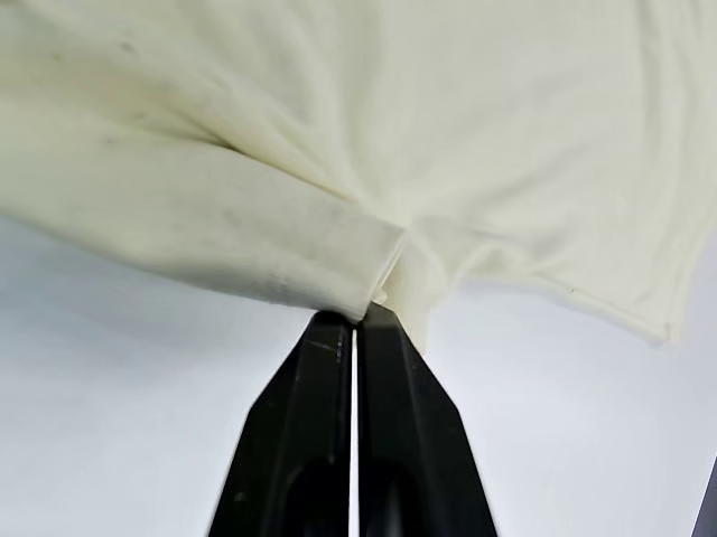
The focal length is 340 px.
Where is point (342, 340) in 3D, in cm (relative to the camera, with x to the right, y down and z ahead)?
(-0.3, 1.2, 7.4)

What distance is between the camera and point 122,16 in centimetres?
9.2

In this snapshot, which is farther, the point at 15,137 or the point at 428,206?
the point at 428,206

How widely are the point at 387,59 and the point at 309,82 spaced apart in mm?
34

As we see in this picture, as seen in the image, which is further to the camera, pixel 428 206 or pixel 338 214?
pixel 428 206

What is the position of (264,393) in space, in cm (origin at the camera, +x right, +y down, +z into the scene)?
(-1.7, 2.0, 6.4)

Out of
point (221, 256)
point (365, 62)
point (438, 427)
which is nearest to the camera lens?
point (438, 427)

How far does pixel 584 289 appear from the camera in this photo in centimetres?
21.2

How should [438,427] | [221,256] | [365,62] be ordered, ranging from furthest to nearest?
[365,62], [221,256], [438,427]

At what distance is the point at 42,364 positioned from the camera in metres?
0.105

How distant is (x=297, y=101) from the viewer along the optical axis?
4.35 inches

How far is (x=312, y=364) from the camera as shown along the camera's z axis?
0.222 feet

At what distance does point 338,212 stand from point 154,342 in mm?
75

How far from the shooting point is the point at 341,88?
119 mm

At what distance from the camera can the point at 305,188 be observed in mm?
98

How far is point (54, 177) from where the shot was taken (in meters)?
0.089

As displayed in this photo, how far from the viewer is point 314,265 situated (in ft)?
0.278

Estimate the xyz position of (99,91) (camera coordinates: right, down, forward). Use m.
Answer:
(-0.069, -0.053, 0.091)

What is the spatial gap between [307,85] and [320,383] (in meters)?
0.099

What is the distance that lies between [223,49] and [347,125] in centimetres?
4.4

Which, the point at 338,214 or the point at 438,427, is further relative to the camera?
the point at 338,214

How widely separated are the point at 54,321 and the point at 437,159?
0.148 metres

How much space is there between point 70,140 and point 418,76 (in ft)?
0.389
